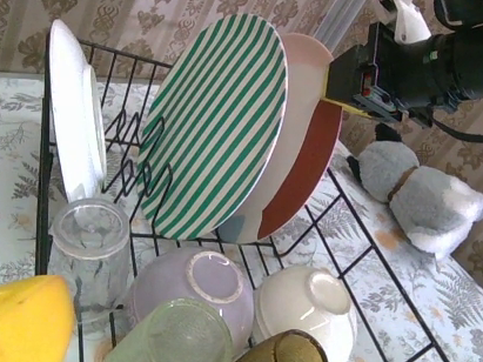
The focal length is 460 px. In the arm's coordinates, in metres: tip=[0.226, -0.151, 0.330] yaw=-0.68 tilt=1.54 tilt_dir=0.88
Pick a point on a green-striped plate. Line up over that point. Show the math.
Green-striped plate: pixel (217, 131)
Going straight down, the gripper lands: below the image
Gap right in the image ≈ 0.000 m
Gap up in the image ≈ 0.340 m
Image right, in the arm's axes = (cos(yaw), sin(yaw)) = (cos(-0.68), sin(-0.68)) = (0.778, -0.629)
Image up, in the arm's axes = (-sin(yaw), cos(yaw)) = (0.629, 0.778)
Move = gap right × image right + gap up × image up = 0.000 × (0.778, -0.629) + 0.340 × (0.629, 0.778) = (0.214, 0.265) m
Goal = tip + move = (0.226, -0.151) + (0.214, 0.265) = (0.440, 0.114) m
Length of the move = √(0.214² + 0.265²) = 0.341 m
Lined up to begin with (within 0.02 m)? 0.341 ≥ 0.02, so no
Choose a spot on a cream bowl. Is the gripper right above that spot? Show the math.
Cream bowl: pixel (310, 306)
Going straight down, the gripper lands: below the image
Gap right in the image ≈ 0.140 m
Gap up in the image ≈ 0.229 m
Image right, in the arm's axes = (cos(yaw), sin(yaw)) = (cos(-0.68), sin(-0.68)) = (0.778, -0.629)
Image up, in the arm's axes = (-sin(yaw), cos(yaw)) = (0.629, 0.778)
Move = gap right × image right + gap up × image up = 0.140 × (0.778, -0.629) + 0.229 × (0.629, 0.778) = (0.253, 0.090) m
Goal = tip + move = (0.226, -0.151) + (0.253, 0.090) = (0.479, -0.061) m
Length of the move = √(0.253² + 0.090²) = 0.269 m
Lined up (within 0.02 m)? 0.269 ≥ 0.02, so no
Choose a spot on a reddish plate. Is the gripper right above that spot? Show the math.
Reddish plate: pixel (312, 142)
Going straight down, the gripper lands: below the image
Gap right in the image ≈ 0.088 m
Gap up in the image ≈ 0.331 m
Image right, in the arm's axes = (cos(yaw), sin(yaw)) = (cos(-0.68), sin(-0.68)) = (0.778, -0.629)
Image up, in the arm's axes = (-sin(yaw), cos(yaw)) = (0.629, 0.778)
Move = gap right × image right + gap up × image up = 0.088 × (0.778, -0.629) + 0.331 × (0.629, 0.778) = (0.277, 0.202) m
Goal = tip + move = (0.226, -0.151) + (0.277, 0.202) = (0.503, 0.051) m
Length of the move = √(0.277² + 0.202²) = 0.343 m
Lined up (within 0.02 m)? 0.343 ≥ 0.02, so no
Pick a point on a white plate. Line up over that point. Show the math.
White plate: pixel (74, 108)
Going straight down, the gripper lands: below the image
Gap right in the image ≈ -0.117 m
Gap up in the image ≈ 0.264 m
Image right, in the arm's axes = (cos(yaw), sin(yaw)) = (cos(-0.68), sin(-0.68)) = (0.778, -0.629)
Image up, in the arm's axes = (-sin(yaw), cos(yaw)) = (0.629, 0.778)
Move = gap right × image right + gap up × image up = -0.117 × (0.778, -0.629) + 0.264 × (0.629, 0.778) = (0.075, 0.279) m
Goal = tip + move = (0.226, -0.151) + (0.075, 0.279) = (0.301, 0.128) m
Length of the move = √(0.075² + 0.279²) = 0.289 m
Lined up to begin with (within 0.02 m)? 0.289 ≥ 0.02, so no
